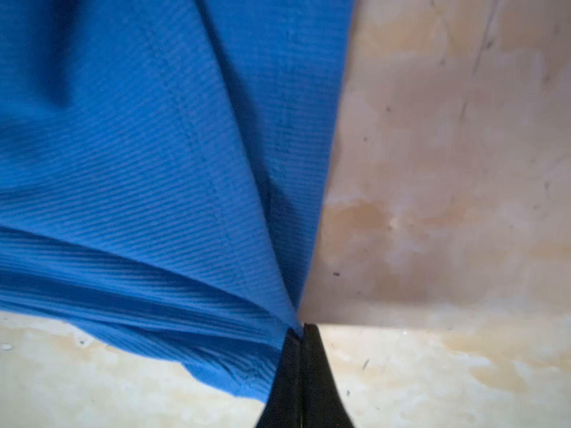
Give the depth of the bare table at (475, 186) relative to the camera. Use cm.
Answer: I'd say 7.3 cm.
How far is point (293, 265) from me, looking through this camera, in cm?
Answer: Roughly 9.4 cm.
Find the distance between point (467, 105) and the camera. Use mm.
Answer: I'd say 65 mm.
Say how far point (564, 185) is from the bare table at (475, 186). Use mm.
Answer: About 26 mm.
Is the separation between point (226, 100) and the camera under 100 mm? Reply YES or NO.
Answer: YES
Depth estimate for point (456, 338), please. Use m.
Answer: About 0.096 m from the camera.
